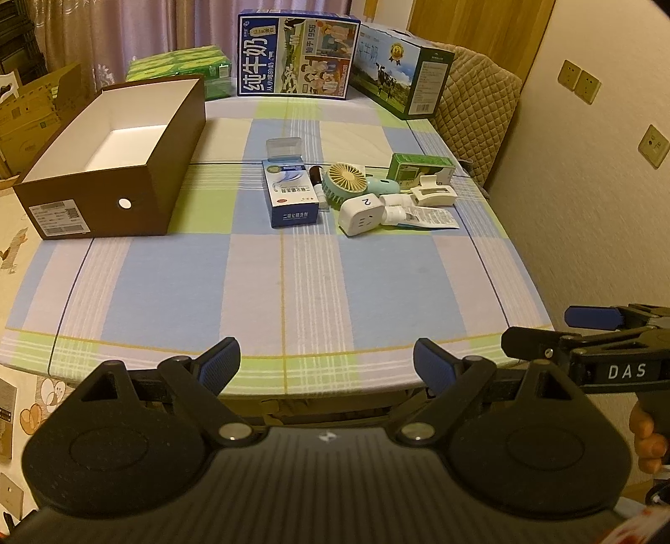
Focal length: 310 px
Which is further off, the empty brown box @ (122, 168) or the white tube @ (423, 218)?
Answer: the white tube
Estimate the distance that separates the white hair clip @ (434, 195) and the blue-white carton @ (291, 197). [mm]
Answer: approximately 235 mm
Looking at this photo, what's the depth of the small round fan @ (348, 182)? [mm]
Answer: approximately 441 mm
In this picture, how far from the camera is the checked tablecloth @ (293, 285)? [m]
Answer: approximately 0.370 m
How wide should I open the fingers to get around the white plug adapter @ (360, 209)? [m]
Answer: approximately 0.068 m
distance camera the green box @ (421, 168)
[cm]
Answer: approximately 49.8 cm
